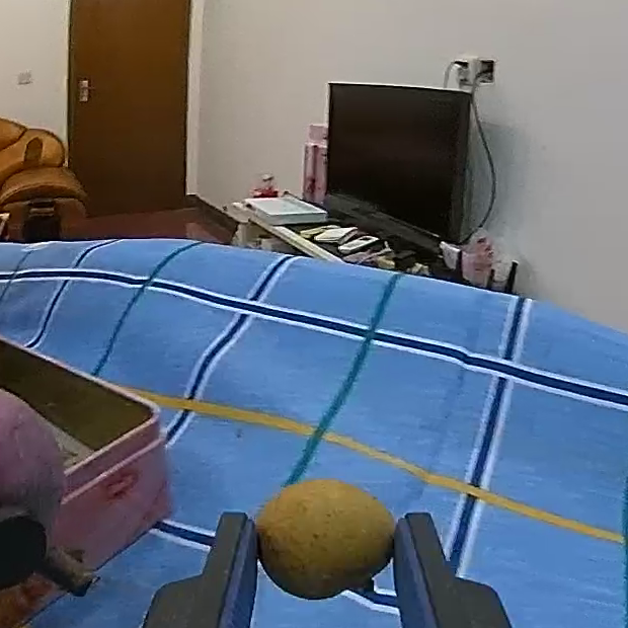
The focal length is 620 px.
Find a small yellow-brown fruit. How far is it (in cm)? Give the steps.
Location: (321, 531)
Edge pixels: (321, 479), (331, 595)
Span in pixels = √((331 - 321)² + (595 - 479)²) = 116 px
True span ≈ 2.4 cm
Distance = focal length · true span / span in pixels = 620 · 2.4 / 116 = 12.8 cm
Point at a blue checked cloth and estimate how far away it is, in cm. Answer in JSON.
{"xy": [541, 430], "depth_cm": 29.9}
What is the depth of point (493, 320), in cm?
34.1
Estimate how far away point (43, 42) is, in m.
3.501
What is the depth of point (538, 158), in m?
1.536
